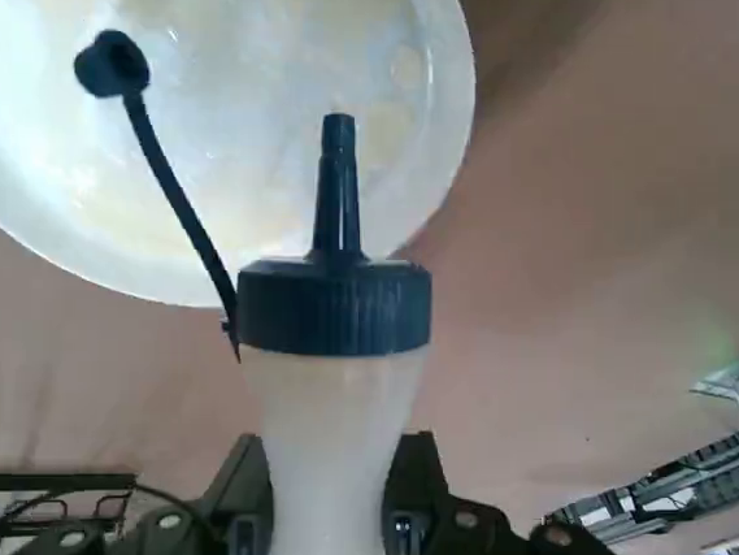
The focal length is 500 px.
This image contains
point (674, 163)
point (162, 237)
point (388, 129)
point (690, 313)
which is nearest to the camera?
point (388, 129)

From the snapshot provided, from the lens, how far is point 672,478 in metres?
1.396

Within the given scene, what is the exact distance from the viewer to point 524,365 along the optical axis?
40.3 cm

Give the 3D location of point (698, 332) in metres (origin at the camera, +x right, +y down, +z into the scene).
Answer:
(0.272, 0.045, 0.412)

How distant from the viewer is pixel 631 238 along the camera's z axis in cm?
29.9

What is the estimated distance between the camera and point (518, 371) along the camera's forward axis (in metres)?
0.408

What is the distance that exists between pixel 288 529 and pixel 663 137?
0.241 meters

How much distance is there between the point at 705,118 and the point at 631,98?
0.047m

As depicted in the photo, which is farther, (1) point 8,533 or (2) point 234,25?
(1) point 8,533

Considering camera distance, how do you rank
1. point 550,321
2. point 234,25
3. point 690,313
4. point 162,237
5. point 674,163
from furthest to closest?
point 690,313 > point 550,321 > point 674,163 > point 162,237 > point 234,25

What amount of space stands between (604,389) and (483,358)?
17.0 centimetres

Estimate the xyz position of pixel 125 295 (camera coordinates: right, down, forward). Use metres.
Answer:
(-0.127, 0.010, 0.260)

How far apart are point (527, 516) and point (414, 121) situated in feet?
2.793

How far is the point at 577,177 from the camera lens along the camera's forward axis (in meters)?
0.252

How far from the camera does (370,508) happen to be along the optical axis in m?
0.109

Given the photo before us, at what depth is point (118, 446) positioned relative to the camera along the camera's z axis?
0.388 metres

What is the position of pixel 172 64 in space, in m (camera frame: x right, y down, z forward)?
(-0.067, -0.073, 0.173)

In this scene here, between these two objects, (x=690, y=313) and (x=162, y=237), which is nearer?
(x=162, y=237)

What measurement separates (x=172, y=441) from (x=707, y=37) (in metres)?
0.419

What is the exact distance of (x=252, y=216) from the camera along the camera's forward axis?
0.227 meters

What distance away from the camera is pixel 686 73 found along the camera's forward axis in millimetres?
217

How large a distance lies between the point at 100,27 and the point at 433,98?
112 millimetres

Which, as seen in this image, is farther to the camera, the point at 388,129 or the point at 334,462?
the point at 388,129
